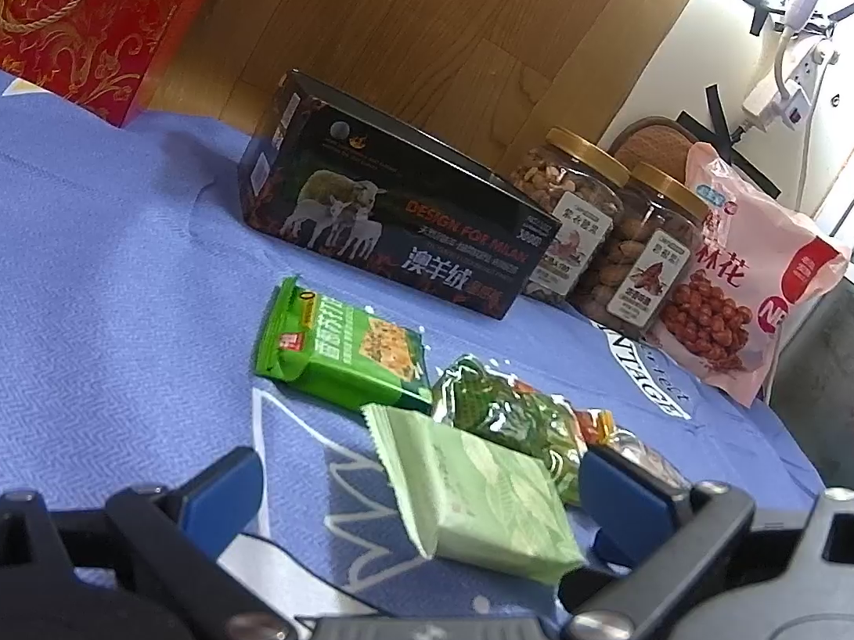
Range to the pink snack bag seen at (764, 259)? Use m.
roughly 0.563 m
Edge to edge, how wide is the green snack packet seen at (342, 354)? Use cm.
roughly 7.0 cm
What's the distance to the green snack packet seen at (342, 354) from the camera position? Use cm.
roughly 22.7 cm
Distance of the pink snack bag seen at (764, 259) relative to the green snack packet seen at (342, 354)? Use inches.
roughly 20.8 in
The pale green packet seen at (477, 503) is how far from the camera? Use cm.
roughly 18.3 cm
